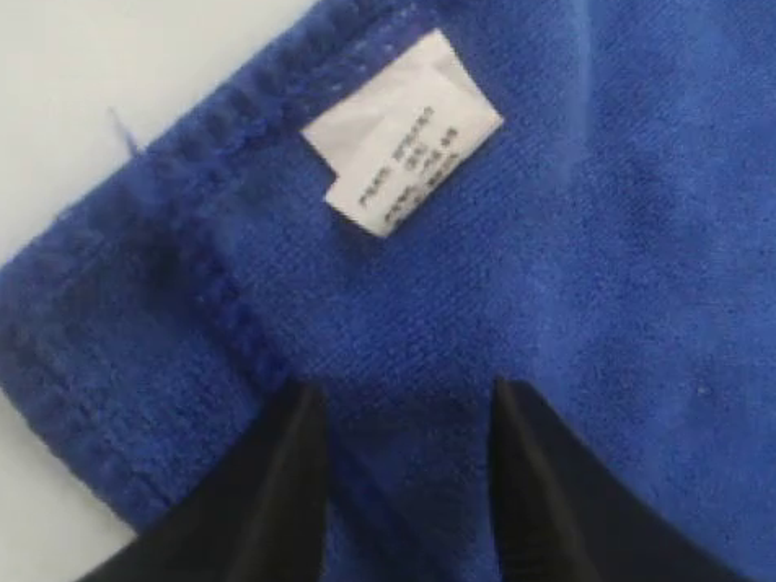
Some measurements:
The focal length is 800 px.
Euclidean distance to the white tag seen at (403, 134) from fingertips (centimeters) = 5
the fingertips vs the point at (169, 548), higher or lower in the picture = higher
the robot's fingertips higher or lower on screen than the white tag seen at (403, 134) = lower
